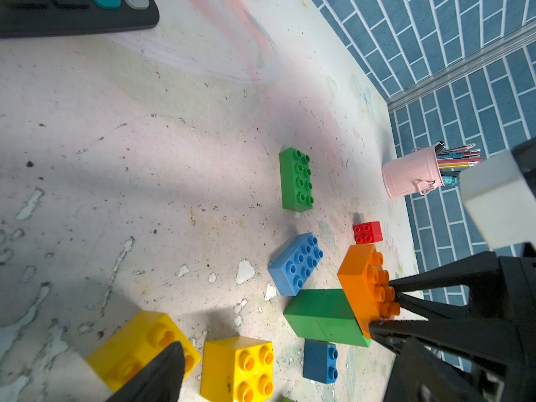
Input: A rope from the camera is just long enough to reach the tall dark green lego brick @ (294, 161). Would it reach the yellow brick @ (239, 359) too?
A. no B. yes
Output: B. yes
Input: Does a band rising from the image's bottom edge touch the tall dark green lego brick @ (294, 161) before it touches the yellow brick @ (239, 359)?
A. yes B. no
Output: B. no
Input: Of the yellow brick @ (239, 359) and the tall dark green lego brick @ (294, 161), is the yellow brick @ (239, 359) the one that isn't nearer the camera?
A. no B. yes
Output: A. no
